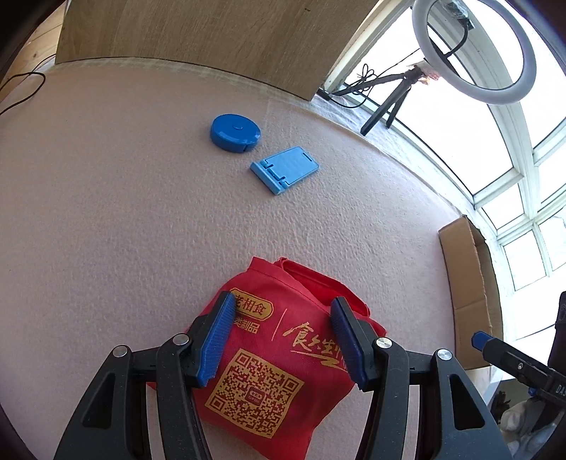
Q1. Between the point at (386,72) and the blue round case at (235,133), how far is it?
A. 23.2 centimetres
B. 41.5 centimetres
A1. B. 41.5 centimetres

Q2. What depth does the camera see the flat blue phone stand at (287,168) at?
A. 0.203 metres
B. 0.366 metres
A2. A. 0.203 metres

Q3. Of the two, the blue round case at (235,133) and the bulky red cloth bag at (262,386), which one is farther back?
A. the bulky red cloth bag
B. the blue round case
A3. B. the blue round case

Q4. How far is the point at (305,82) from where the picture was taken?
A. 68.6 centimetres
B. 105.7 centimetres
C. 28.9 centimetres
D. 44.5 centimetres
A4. C. 28.9 centimetres

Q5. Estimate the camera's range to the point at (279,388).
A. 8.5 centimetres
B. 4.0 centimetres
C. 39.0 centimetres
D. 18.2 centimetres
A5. A. 8.5 centimetres

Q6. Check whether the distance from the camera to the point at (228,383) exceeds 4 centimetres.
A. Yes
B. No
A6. A. Yes

